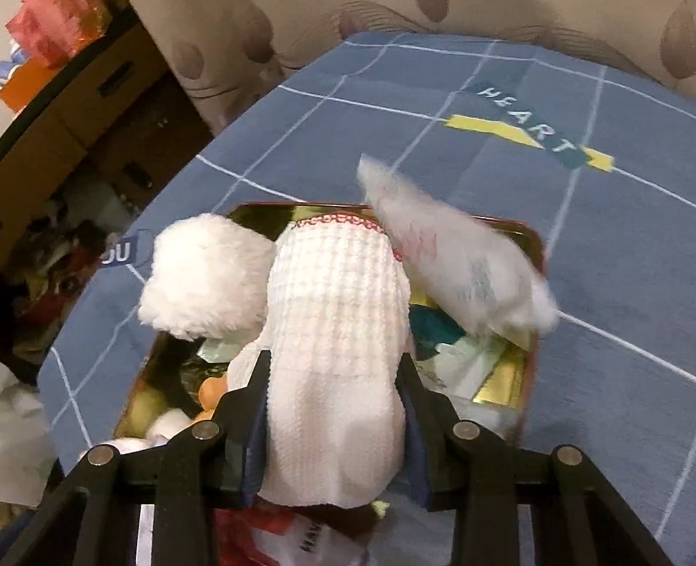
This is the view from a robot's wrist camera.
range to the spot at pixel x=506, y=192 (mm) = 213
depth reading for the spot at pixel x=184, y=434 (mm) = 72
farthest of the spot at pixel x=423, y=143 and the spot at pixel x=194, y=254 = spot at pixel x=423, y=143
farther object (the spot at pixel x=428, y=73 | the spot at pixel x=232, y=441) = spot at pixel x=428, y=73
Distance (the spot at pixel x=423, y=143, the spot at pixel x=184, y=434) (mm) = 253
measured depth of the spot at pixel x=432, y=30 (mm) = 352
